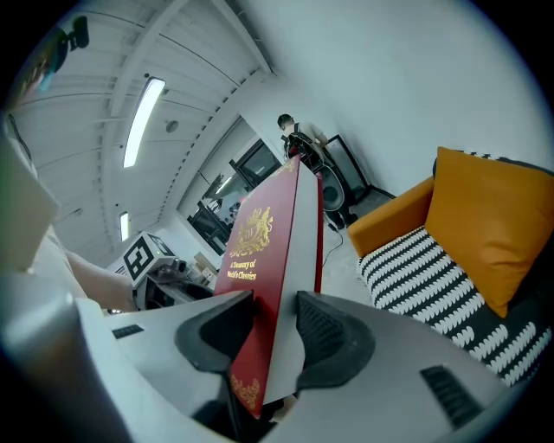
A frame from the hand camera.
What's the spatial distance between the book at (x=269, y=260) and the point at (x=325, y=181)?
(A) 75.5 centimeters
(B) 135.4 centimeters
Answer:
B
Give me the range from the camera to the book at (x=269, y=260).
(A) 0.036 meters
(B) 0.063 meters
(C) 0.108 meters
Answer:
C
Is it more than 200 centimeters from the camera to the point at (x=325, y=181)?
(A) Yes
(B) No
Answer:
B
